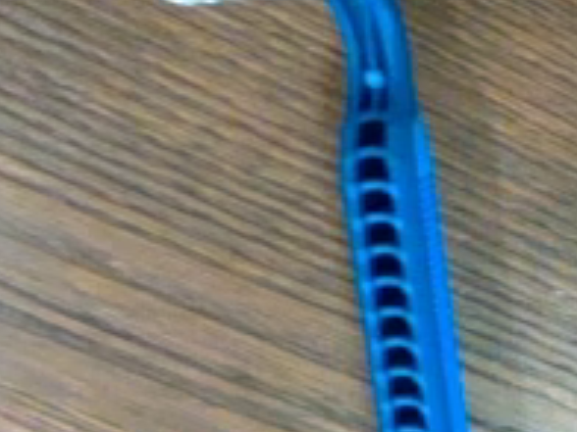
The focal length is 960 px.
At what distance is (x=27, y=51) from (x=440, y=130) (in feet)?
0.186

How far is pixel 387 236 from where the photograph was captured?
0.134 m

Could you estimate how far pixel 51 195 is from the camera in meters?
0.144

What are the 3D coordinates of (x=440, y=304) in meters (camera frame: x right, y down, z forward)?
(0.022, 0.013, 0.136)

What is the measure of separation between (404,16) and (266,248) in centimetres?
3.9

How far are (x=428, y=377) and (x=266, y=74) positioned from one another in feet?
0.161

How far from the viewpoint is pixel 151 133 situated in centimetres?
14.0

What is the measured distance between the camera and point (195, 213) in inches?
5.60

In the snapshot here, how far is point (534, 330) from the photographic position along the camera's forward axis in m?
0.141

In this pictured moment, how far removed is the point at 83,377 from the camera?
151 millimetres

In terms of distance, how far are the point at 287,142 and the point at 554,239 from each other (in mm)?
41

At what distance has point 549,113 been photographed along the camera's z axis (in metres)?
0.132

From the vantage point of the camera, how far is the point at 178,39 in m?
0.136

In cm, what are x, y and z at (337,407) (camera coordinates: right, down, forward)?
(0.8, 2.9, 14.8)

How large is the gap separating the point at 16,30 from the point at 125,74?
0.049ft

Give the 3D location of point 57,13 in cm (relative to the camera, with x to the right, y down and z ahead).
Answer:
(-3.0, -2.8, 13.7)

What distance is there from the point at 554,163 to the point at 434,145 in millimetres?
18

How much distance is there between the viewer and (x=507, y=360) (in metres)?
0.143
